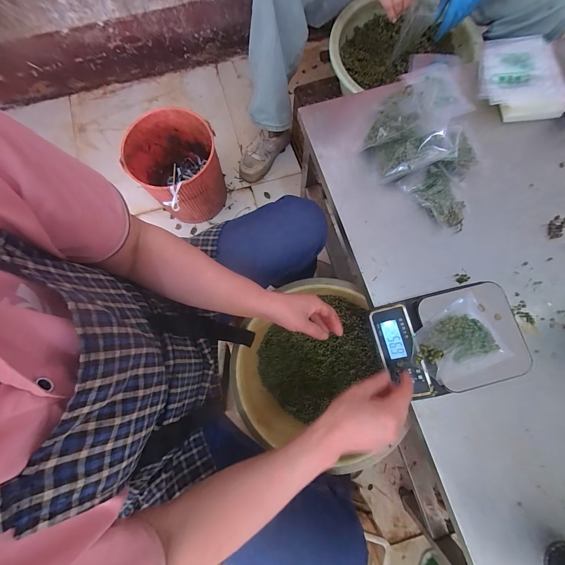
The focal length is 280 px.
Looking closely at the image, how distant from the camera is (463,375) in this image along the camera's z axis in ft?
1.318

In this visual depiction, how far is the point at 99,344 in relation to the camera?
205mm

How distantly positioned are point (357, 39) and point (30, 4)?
1055 mm

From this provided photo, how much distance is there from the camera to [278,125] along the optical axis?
867 millimetres

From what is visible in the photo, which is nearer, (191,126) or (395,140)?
(395,140)

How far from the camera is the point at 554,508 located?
1.400ft

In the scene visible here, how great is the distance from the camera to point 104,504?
0.227 metres

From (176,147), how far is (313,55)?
0.777 meters

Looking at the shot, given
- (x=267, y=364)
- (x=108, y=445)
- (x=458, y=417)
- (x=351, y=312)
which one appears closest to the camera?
(x=108, y=445)

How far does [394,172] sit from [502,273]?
0.272m

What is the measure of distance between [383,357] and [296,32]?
0.827 meters

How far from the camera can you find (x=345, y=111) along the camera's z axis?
0.584m

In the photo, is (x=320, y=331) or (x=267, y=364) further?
(x=267, y=364)

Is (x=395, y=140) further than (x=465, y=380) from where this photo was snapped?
Yes

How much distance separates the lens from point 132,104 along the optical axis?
1171 mm

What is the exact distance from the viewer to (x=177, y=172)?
1042mm

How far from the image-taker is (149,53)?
44.24 inches

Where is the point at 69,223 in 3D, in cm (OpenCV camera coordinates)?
(-19.3, -5.4, 25.1)

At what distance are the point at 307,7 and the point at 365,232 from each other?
694mm

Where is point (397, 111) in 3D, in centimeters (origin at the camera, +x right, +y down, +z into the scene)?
(20.3, -30.3, 49.0)

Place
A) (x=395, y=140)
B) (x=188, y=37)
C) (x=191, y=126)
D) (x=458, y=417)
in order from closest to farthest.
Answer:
(x=458, y=417)
(x=395, y=140)
(x=191, y=126)
(x=188, y=37)

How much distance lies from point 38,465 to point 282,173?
41.36 inches

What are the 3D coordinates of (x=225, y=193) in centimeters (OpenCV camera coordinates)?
(-21.6, -33.8, 105.0)
